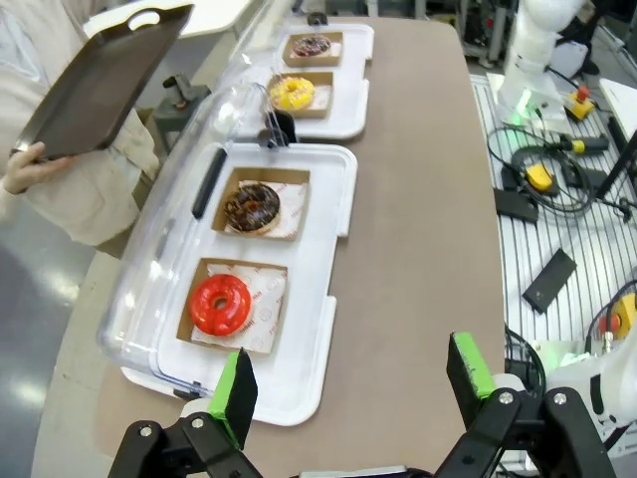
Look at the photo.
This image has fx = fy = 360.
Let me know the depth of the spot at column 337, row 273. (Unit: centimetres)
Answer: Close to 53.2 cm.
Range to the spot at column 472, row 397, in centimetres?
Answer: Depth: 10.2 cm.
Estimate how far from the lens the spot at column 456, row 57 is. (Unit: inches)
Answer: 30.8 in, roughly.
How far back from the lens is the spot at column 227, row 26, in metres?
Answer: About 1.043 m.
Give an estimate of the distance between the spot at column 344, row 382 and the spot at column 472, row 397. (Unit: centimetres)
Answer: They're about 37.6 cm apart.
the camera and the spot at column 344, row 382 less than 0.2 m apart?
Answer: No.
